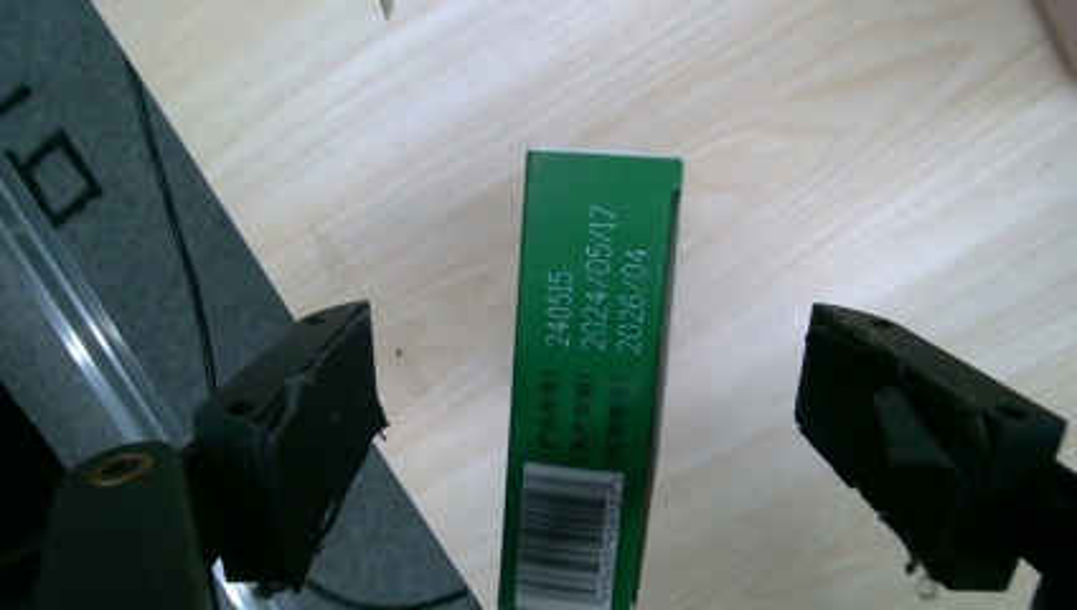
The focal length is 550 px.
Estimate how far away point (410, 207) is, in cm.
24.2
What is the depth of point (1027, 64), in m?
0.217
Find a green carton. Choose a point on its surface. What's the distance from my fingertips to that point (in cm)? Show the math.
Where the fingertips would meet: at (588, 336), depth ~ 11.2 cm
Green carton: at (600, 196), depth ~ 9.8 cm
Forward = object depth - fingertip depth = 9.8 - 11.2 = -1.4 cm
Right of the fingertips ~ 0.1 cm
Down from the fingertips ~ -2.6 cm
Total distance = sqrt(forward**2 + right**2 + down**2) = sqrt((-1.4)**2 + 0.1**2 + (-2.6)**2) = 3.0 cm
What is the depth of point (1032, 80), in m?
0.217
